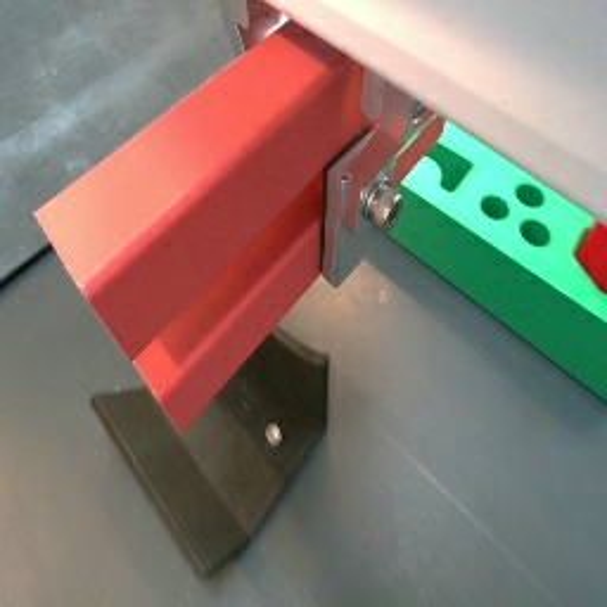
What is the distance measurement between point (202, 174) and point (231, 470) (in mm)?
192

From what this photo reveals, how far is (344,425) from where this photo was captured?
0.265 metres

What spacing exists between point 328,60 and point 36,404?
11.78 inches

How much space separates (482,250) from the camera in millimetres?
278

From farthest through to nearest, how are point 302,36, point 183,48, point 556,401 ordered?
point 183,48 > point 556,401 > point 302,36

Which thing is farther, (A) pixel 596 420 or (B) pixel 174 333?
(A) pixel 596 420

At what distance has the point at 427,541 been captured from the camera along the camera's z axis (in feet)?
0.749

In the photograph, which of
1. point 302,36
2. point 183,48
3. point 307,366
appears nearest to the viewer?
point 302,36

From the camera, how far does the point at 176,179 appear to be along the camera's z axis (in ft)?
0.294

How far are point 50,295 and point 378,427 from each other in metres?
0.300

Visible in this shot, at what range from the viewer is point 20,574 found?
0.232 m

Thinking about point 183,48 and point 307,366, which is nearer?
point 307,366

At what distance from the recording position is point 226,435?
0.259 metres

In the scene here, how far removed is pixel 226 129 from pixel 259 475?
0.627 ft

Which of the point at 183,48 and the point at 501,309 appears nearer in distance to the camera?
the point at 501,309

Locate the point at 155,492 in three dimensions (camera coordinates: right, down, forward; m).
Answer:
(-0.082, 0.083, 0.214)

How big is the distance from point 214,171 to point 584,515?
274 millimetres

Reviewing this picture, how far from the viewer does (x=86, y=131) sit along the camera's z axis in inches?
14.69

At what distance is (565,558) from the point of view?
0.220 meters

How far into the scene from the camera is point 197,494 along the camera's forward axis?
0.231m

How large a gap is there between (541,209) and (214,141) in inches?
11.12

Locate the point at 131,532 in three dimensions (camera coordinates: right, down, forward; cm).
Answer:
(-10.8, 11.2, 24.0)

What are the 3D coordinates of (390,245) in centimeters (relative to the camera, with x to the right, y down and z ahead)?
(8.6, -4.0, 34.1)
